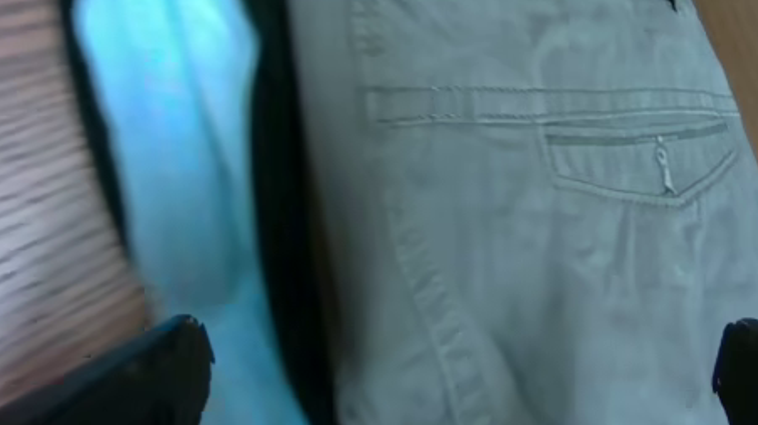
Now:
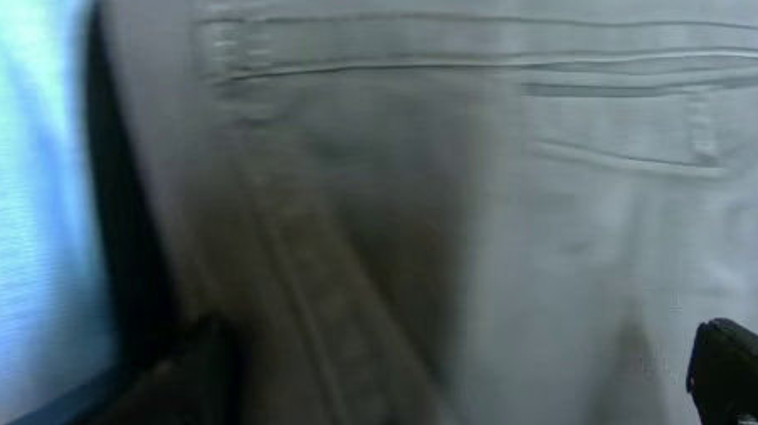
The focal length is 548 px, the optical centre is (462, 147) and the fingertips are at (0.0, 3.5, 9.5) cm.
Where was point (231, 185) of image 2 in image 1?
[372, 203]
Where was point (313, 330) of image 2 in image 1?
[421, 309]
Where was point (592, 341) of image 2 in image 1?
[598, 322]
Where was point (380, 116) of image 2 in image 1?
[457, 158]
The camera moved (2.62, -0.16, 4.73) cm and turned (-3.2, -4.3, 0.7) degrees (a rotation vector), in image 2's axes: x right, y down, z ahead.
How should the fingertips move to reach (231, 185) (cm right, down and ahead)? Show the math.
In image 1: (372, 203)
Lens distortion: small
Corrected for the turn = (372, 203) rotated by (3.2, 4.3, -0.7) degrees = (415, 173)
Parallax in x = 415 − 231 = 184 px
Pixels from centre = 415 − 462 = -47 px
Depth = (focal length × move right − pixels from centre × move ahead) / parallax = (548 × 2.62 − (-47) × 4.73) / 184 = (1435.76 − (-222.31)) / 184 = 1658.07 / 184 = 9.0 cm
Right of the camera = (x − centre x) × depth / focal length = (231 − 462) × 9.0 / 548 = -3.8 cm
Down from the camera = (y − centre y) × depth / focal length = (185 − 147) × 9.0 / 548 = 0.6 cm
Offset = (right, down, depth) − fingertips = (-3.8, 0.6, 9.0) − (0.0, 3.5, 9.5) = (-3.8, -2.9, -0.5) cm
If I closed now, would that point be between the fingertips? no
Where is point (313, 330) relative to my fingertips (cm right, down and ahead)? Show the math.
In image 1: (421, 309)
Lens distortion: small
Corrected for the turn = (421, 309) rotated by (3.2, 4.3, -0.7) degrees = (464, 276)
Parallax in x = 464 − 313 = 151 px
Pixels from centre = 464 − 462 = 2 px
Depth = (focal length × move right − pixels from centre × move ahead) / parallax = (548 × 2.62 − 2 × 4.73) / 151 = (1435.76 − 9.46) / 151 = 1426.3 / 151 = 9.4 cm
Right of the camera = (x − centre x) × depth / focal length = (313 − 462) × 9.4 / 548 = -2.6 cm
Down from the camera = (y − centre y) × depth / focal length = (330 − 147) × 9.4 / 548 = 3.1 cm
Offset = (right, down, depth) − fingertips = (-2.6, 3.1, 9.4) − (0.0, 3.5, 9.5) = (-2.6, -0.4, -0.1) cm
If I closed now, would that point be between the fingertips? maybe
